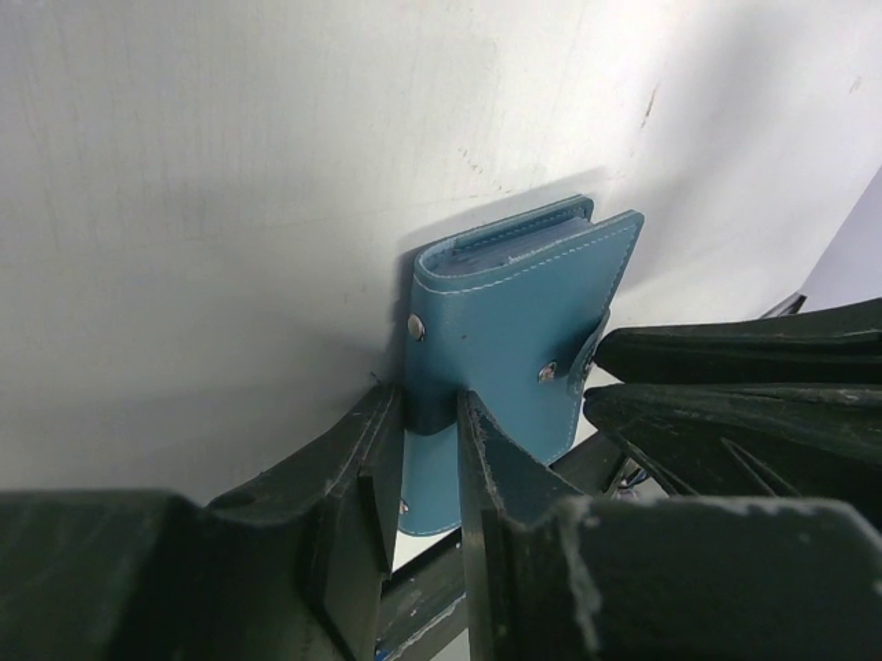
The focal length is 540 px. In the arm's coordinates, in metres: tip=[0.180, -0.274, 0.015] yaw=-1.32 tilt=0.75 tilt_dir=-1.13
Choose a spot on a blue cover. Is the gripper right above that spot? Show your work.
Blue cover: at (510, 295)
Where the gripper would land: (430, 394)
Gap right in the picture ≈ 0.020 m
Gap up in the picture ≈ 0.029 m
Picture right, in the arm's axes = (cos(yaw), sin(yaw)) = (cos(-1.32), sin(-1.32)) = (0.248, -0.969)
Picture up, in the arm's axes = (-sin(yaw), cos(yaw)) = (0.969, 0.248)
Move = gap right × picture right + gap up × picture up = 0.020 × (0.248, -0.969) + 0.029 × (0.969, 0.248) = (0.033, -0.012) m
New position = tip + move = (0.180, -0.274) + (0.033, -0.012) = (0.213, -0.286) m
Distance to move = √(0.033² + (-0.012)²) = 0.035 m
Lined up (within 0.02 m)? 0.035 ≥ 0.02, so no
